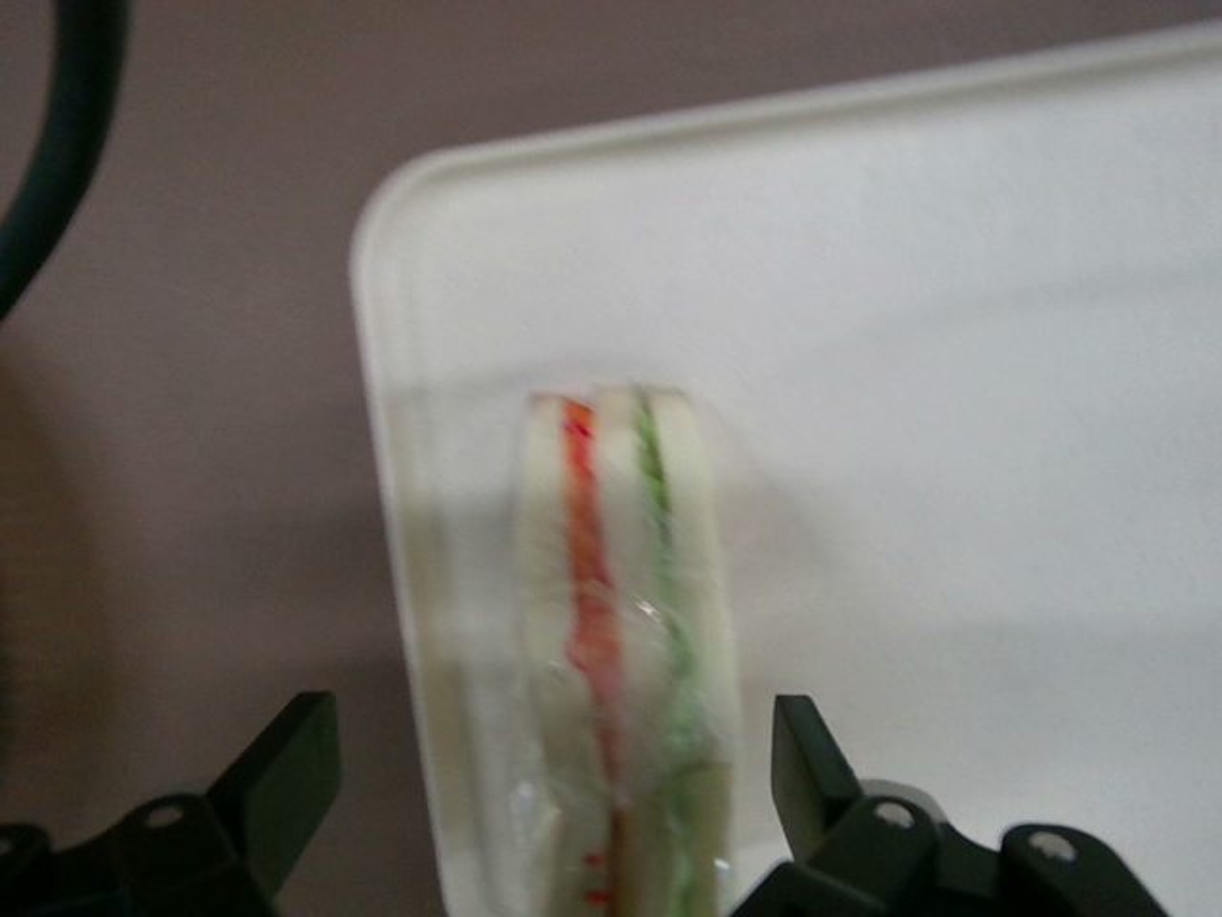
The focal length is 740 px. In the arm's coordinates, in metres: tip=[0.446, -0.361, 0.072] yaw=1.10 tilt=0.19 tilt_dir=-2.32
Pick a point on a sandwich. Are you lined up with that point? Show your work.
Sandwich: at (621, 648)
Spot straight below the gripper: (561, 705)
Error right in the picture ≈ 0.013 m
Error up in the picture ≈ 0.012 m
Picture right, in the arm's axes = (cos(yaw), sin(yaw)) = (cos(1.10), sin(1.10)) = (0.454, 0.891)
Picture up, in the arm's axes = (-sin(yaw), cos(yaw)) = (-0.891, 0.454)
Move = error right · picture right + error up · picture up = 0.013 · (0.454, 0.891) + 0.012 · (-0.891, 0.454) = (-0.005, 0.017) m
Goal = tip + move = (0.446, -0.361) + (-0.005, 0.017) = (0.441, -0.344) m
Length of the move = √((-0.005)² + 0.017²) = 0.018 m
Lined up (within 0.02 m)? 0.018 < 0.02, so yes
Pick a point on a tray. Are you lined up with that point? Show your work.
Tray: at (955, 384)
Spot straight below the gripper: (561, 705)
Error right in the picture ≈ 0.097 m
Error up in the picture ≈ 0.070 m
Picture right, in the arm's axes = (cos(yaw), sin(yaw)) = (cos(1.10), sin(1.10)) = (0.454, 0.891)
Picture up, in the arm's axes = (-sin(yaw), cos(yaw)) = (-0.891, 0.454)
Move = error right · picture right + error up · picture up = 0.097 · (0.454, 0.891) + 0.070 · (-0.891, 0.454) = (-0.018, 0.118) m
Goal = tip + move = (0.446, -0.361) + (-0.018, 0.118) = (0.428, -0.243) m
Length of the move = √((-0.018)² + 0.118²) = 0.119 m
Lined up (within 0.02 m)? 0.119 ≥ 0.02, so no
